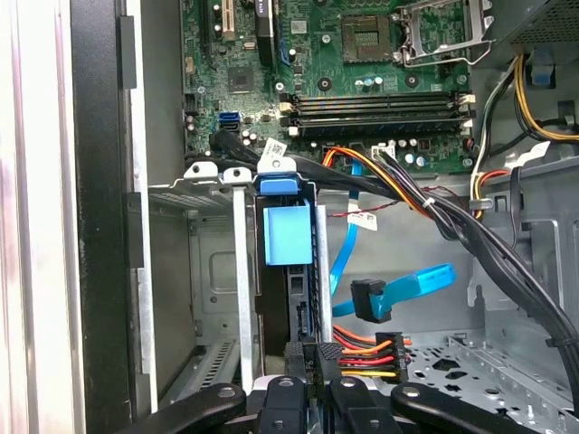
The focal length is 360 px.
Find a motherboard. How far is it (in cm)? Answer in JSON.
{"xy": [308, 74], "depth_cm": 30.6}
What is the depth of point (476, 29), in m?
0.284
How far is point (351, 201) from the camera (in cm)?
25.9
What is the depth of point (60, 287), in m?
0.317
